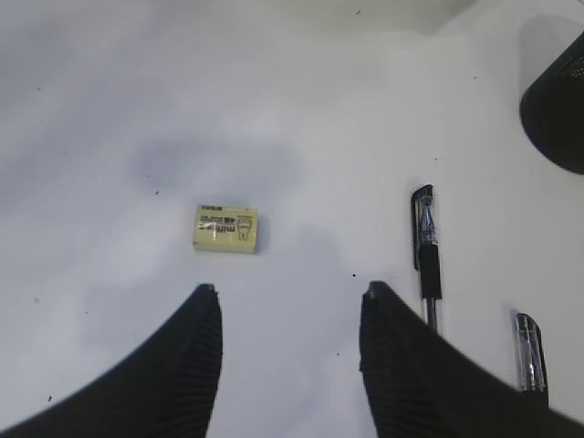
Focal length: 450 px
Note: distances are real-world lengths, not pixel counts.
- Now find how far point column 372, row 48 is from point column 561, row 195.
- 6 inches
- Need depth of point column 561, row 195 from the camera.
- 11 inches
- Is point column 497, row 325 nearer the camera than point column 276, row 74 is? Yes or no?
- yes
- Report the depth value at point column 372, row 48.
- 13 inches
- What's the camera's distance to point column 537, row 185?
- 12 inches
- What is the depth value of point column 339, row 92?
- 12 inches
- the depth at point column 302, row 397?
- 9 inches
